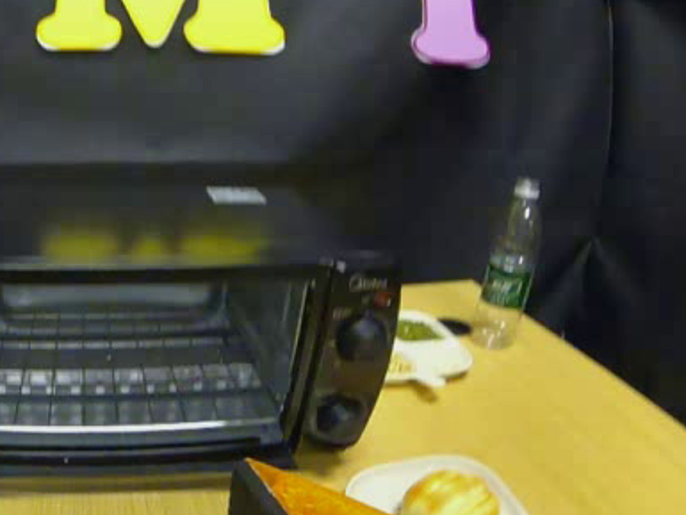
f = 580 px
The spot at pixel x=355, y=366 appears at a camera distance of 371 mm.
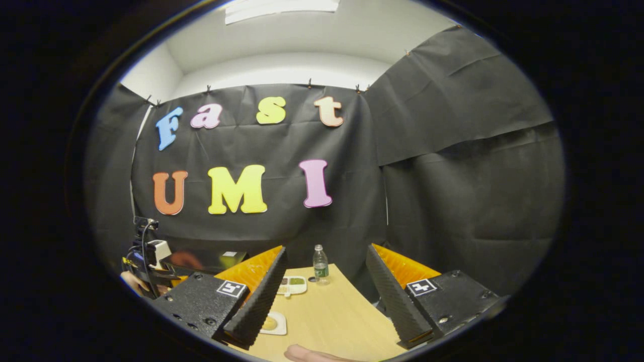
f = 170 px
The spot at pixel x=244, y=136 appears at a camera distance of 853 mm.
